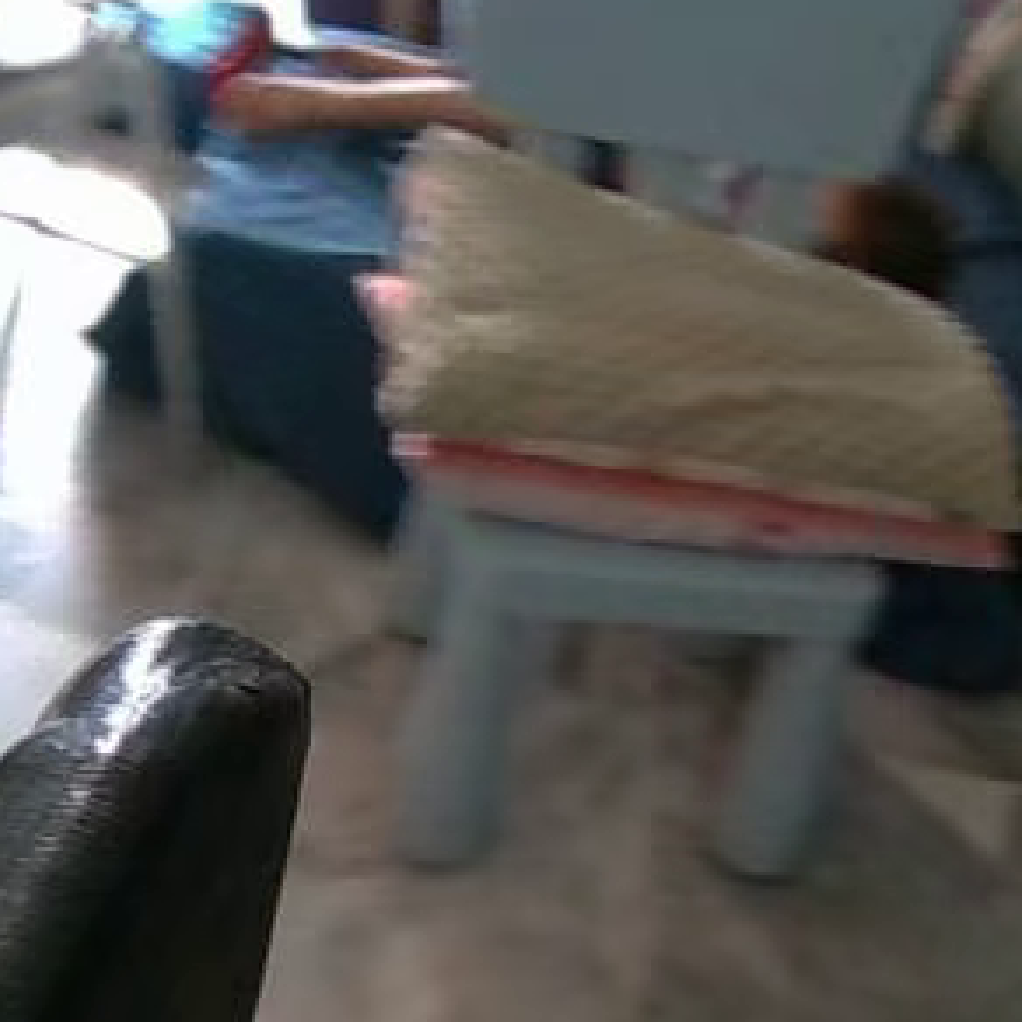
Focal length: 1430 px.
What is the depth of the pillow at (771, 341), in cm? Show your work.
Physical size ≈ 41.4 cm
Edges: (387, 285), (996, 374)
Size in the image = √((996 − 387)² + (374 − 285)²) = 615 px
Distance = focal length × physical size / size in the image = 1430 × 41.4 / 615 = 96.3 cm
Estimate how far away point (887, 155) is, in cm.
104.7
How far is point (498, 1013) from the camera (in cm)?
95.4
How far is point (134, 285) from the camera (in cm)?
124.9
